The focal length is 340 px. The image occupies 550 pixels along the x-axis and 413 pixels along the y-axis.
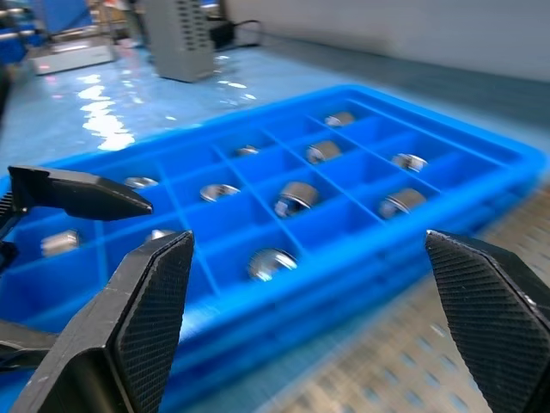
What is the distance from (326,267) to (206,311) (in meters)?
0.06

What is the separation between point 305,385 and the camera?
17.3cm

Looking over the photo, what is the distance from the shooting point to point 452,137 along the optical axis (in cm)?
27.7

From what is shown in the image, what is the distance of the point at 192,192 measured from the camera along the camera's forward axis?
0.29 metres

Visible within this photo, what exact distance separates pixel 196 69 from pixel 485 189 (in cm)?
63.2

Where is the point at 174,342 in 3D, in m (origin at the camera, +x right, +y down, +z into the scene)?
(-0.024, 0.034, 0.084)

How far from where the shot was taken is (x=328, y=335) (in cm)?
19.5

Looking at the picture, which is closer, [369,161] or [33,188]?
[33,188]

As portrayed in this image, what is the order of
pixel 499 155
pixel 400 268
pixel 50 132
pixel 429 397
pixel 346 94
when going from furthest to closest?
pixel 50 132 → pixel 346 94 → pixel 499 155 → pixel 400 268 → pixel 429 397

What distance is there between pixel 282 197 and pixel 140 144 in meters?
0.14

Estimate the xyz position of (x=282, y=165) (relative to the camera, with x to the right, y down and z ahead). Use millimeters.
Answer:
(12, -39, 315)

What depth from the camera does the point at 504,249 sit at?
3.19 inches

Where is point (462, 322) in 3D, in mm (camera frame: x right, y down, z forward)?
(49, 29, 85)

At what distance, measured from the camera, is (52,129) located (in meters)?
0.55

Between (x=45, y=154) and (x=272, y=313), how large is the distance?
44.8 centimetres

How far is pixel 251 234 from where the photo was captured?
0.22 m

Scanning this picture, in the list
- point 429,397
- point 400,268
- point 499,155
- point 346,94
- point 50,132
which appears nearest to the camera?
point 429,397

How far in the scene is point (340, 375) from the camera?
0.578 feet

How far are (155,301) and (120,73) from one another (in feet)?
2.93

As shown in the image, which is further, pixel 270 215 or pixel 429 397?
pixel 270 215

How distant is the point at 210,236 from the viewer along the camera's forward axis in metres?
0.25

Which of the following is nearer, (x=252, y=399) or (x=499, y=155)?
(x=252, y=399)

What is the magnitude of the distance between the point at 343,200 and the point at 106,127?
436mm
